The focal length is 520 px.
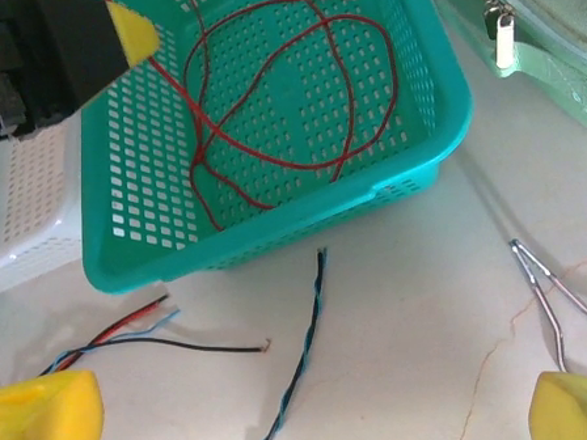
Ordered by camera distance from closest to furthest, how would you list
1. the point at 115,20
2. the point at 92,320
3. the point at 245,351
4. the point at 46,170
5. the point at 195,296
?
the point at 115,20
the point at 245,351
the point at 195,296
the point at 92,320
the point at 46,170

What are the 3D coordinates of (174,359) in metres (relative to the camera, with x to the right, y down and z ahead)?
(-0.094, 0.111, 0.414)

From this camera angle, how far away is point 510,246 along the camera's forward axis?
12.65 inches

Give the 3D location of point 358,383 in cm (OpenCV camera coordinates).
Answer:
(4.3, 10.8, 33.9)

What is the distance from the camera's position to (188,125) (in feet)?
1.574

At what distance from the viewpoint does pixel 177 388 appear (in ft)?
1.325

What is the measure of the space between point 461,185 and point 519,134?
0.051m

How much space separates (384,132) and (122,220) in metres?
0.202

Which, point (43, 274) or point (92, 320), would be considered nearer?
point (92, 320)

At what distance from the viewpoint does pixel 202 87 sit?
49.2 cm

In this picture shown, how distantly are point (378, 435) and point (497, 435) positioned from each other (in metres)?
0.072

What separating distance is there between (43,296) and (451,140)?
16.95 inches

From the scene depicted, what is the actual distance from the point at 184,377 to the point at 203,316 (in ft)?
0.161

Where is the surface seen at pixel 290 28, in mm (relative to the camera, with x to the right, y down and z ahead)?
(-3, -176, 470)

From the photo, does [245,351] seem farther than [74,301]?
No

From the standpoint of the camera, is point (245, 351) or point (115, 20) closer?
point (115, 20)

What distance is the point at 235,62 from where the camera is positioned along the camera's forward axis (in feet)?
1.606

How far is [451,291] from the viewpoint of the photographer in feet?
1.082

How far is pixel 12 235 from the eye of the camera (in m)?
0.558

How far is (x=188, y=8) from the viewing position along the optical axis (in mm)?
525

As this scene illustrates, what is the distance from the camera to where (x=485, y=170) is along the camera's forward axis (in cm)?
34.5

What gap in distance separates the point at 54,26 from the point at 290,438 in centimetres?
28.5

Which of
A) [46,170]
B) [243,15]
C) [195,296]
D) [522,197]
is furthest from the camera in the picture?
[46,170]
